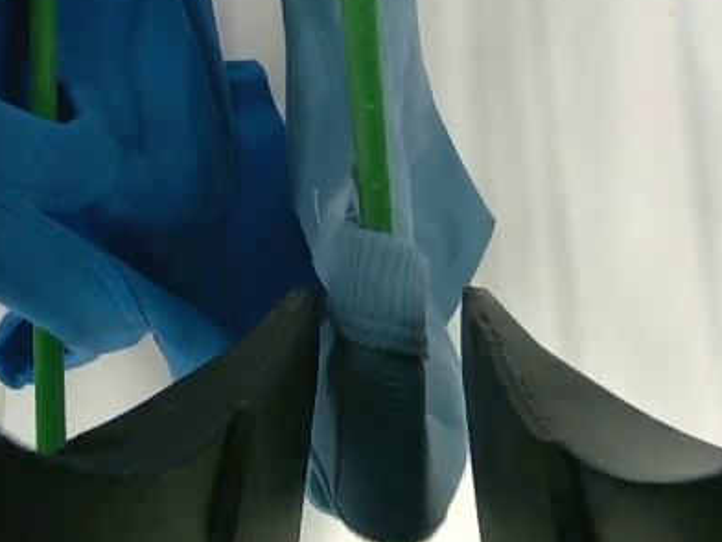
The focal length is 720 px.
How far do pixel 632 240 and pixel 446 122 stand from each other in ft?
0.594

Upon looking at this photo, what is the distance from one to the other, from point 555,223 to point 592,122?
0.098 m

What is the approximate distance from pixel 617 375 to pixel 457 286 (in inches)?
5.60

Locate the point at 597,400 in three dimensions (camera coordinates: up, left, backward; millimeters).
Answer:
(-16, -29, -89)

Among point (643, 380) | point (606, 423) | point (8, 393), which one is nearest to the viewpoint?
point (606, 423)

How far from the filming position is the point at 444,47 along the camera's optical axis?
606mm

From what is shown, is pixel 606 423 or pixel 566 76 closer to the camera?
pixel 606 423

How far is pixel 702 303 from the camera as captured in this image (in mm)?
576

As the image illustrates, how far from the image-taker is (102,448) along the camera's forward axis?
72mm

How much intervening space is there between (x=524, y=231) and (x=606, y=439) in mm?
518

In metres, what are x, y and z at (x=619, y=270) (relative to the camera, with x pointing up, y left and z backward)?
(0.001, -0.210, -0.577)

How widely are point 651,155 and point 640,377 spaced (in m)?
0.185

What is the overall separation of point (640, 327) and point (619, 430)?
530 millimetres

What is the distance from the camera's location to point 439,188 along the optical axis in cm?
57.4

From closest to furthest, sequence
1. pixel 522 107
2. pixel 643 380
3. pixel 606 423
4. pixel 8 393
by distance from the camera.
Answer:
pixel 606 423 < pixel 8 393 < pixel 643 380 < pixel 522 107

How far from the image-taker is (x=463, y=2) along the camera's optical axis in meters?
0.614

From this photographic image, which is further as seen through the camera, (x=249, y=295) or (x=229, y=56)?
(x=229, y=56)

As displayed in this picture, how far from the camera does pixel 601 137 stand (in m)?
0.598

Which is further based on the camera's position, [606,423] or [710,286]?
[710,286]

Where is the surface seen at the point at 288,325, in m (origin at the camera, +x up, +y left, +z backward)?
(-0.009, 0.012, -0.123)

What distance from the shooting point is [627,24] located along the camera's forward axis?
619 millimetres

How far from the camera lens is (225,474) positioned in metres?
0.082

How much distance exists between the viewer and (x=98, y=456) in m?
0.070
